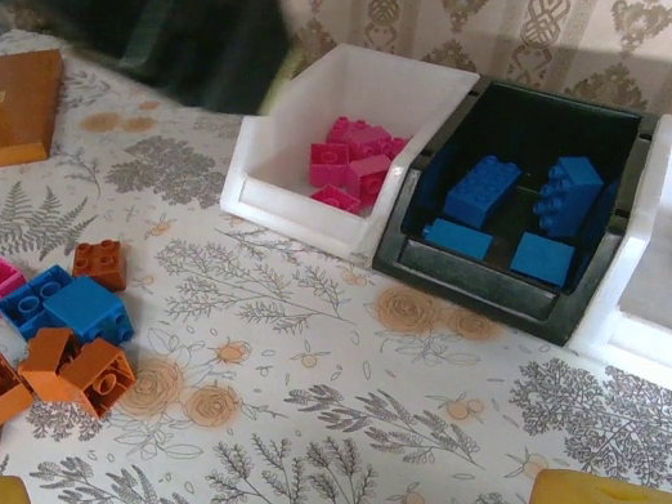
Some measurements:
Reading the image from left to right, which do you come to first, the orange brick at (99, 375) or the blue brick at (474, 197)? The orange brick.
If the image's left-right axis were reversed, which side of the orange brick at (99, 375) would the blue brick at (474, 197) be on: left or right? Left.
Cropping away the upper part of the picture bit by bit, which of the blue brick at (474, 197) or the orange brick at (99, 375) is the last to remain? The orange brick.
